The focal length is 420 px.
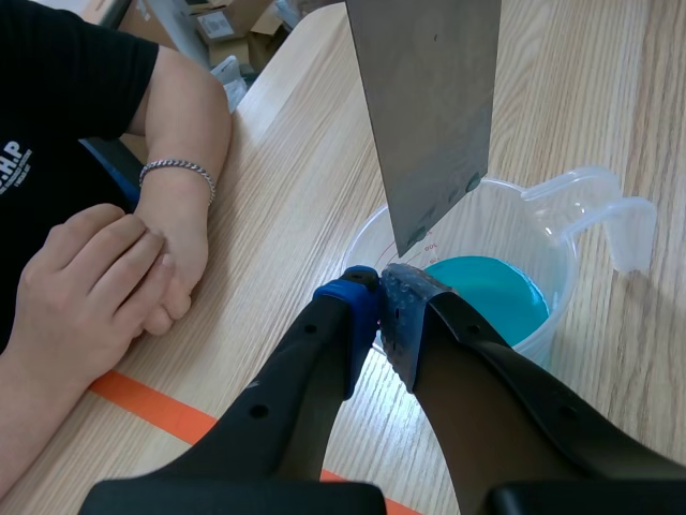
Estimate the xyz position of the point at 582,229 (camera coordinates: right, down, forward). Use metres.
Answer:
(0.091, -0.014, 0.162)

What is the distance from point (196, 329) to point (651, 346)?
284 millimetres

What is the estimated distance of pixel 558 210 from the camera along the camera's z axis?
0.172 metres

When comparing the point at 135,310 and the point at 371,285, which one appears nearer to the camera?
the point at 371,285

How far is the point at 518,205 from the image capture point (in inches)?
7.11

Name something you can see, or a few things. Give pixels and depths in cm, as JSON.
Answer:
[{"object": "flat grey metal sheet", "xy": [429, 107], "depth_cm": 10.3}]

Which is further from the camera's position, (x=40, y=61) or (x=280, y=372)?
(x=40, y=61)

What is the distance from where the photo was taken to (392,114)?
0.095 meters

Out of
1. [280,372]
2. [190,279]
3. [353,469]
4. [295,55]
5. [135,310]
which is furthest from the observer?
[295,55]

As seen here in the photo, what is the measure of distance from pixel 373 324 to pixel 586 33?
0.366 m

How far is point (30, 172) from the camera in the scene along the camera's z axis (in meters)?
0.419

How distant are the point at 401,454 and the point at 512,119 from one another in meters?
0.255

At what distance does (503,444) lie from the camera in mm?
74

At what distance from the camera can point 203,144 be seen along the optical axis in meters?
0.387

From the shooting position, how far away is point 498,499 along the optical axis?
4.7 cm

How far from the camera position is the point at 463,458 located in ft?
0.292

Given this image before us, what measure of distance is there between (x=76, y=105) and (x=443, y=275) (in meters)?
0.424

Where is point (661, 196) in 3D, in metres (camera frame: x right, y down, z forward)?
(0.185, -0.041, 0.244)
